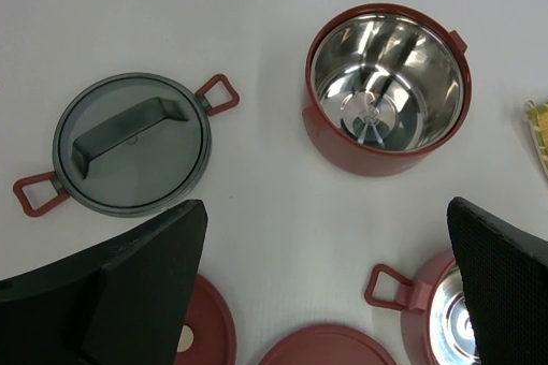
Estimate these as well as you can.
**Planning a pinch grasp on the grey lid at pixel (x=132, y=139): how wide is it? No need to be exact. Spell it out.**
One hundred forty-three millimetres

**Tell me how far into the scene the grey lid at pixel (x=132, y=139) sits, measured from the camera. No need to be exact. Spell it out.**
Three hundred ninety-five millimetres

